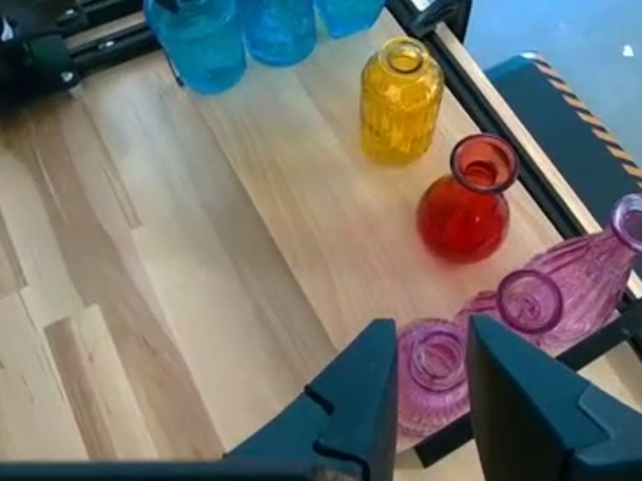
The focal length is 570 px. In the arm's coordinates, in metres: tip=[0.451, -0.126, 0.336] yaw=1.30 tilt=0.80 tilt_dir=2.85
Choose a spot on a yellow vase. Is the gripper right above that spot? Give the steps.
Yellow vase: pixel (400, 77)
Going straight down, the gripper lands at: (385, 467)
Offset right in the picture ≈ 0.007 m
Offset up in the picture ≈ 0.242 m
Picture right, in the arm's axes = (cos(yaw), sin(yaw)) = (cos(1.30), sin(1.30)) = (0.267, 0.964)
Picture up, in the arm's axes = (-sin(yaw), cos(yaw)) = (-0.964, 0.267)
Move = offset right · picture right + offset up · picture up = 0.007 · (0.267, 0.964) + 0.242 · (-0.964, 0.267) = (-0.231, 0.071) m
Target = tip + move = (0.451, -0.126) + (-0.231, 0.071) = (0.220, -0.055) m
Length of the move = √((-0.231)² + 0.071²) = 0.242 m
Lined up (within 0.02 m)? 0.242 ≥ 0.02, so no
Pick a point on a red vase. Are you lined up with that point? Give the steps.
Red vase: pixel (463, 206)
Going straight down, the gripper lands at: (385, 467)
Offset right in the picture ≈ 0.049 m
Offset up in the picture ≈ 0.156 m
Picture right, in the arm's axes = (cos(yaw), sin(yaw)) = (cos(1.30), sin(1.30)) = (0.267, 0.964)
Picture up, in the arm's axes = (-sin(yaw), cos(yaw)) = (-0.964, 0.267)
Move = offset right · picture right + offset up · picture up = 0.049 · (0.267, 0.964) + 0.156 · (-0.964, 0.267) = (-0.137, 0.089) m
Target = tip + move = (0.451, -0.126) + (-0.137, 0.089) = (0.314, -0.037) m
Length of the move = √((-0.137)² + 0.089²) = 0.163 m
Lined up (within 0.02 m)? 0.163 ≥ 0.02, so no
